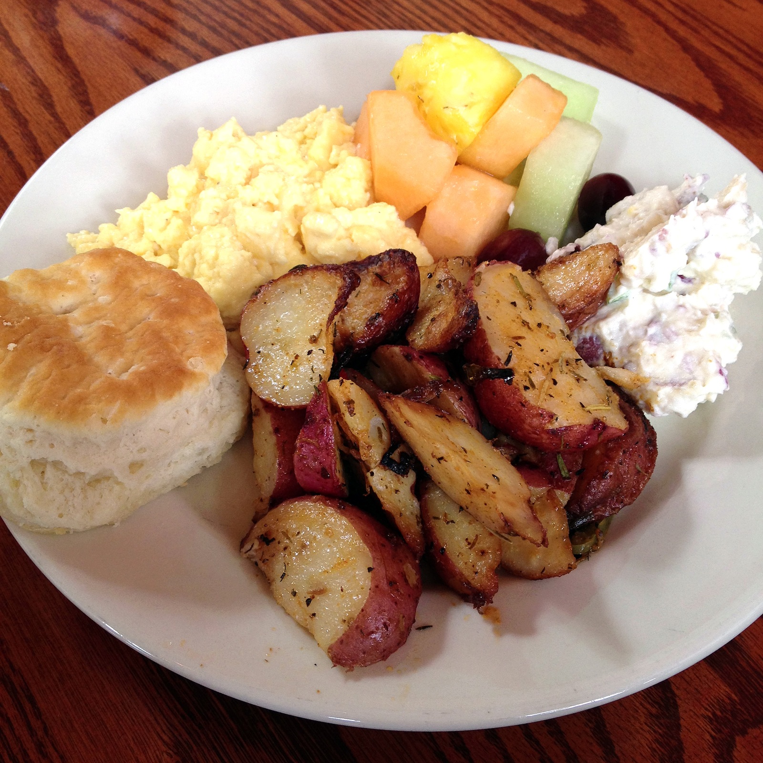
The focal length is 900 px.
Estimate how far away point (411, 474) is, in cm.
25.3
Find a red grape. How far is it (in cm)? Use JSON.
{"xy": [516, 249], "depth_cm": 31.1}
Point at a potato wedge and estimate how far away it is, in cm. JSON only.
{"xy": [536, 367], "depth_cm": 26.4}
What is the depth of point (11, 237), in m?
0.299
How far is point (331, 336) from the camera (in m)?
0.269
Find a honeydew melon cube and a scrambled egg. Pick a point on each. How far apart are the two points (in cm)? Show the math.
Honeydew melon cube: at (555, 178), depth ≈ 32.0 cm
Scrambled egg: at (259, 210), depth ≈ 30.2 cm
Difference across the image ≈ 10.4 cm
Depth difference = 32.0 − 30.2 = 1.8 cm
Distance = √(difference across the image² + depth difference²) = √(10.4² + 1.8²) = 10.6 cm
